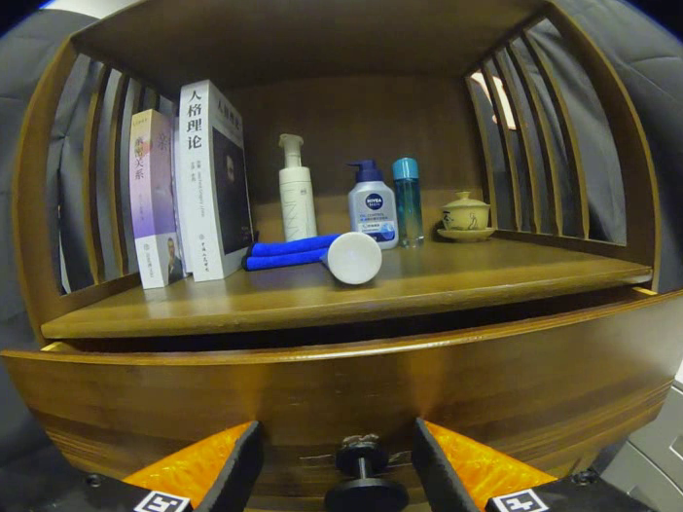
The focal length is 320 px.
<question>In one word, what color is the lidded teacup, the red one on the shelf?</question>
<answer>Beige, not red.</answer>
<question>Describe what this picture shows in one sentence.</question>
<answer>A gripper with orange pads is in front of a wooden cabinet whose shelf holds books, several bottles, a blue object with a round white end and a lidded teacup, above a slightly open drawer.</answer>
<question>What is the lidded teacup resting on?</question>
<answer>A saucer on the wooden shelf.</answer>
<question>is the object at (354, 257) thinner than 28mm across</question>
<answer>No</answer>
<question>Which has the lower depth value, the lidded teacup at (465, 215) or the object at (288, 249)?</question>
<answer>That would be the object at (288, 249).</answer>
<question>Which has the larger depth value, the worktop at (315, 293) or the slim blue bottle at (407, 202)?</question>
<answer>The slim blue bottle is deeper.</answer>
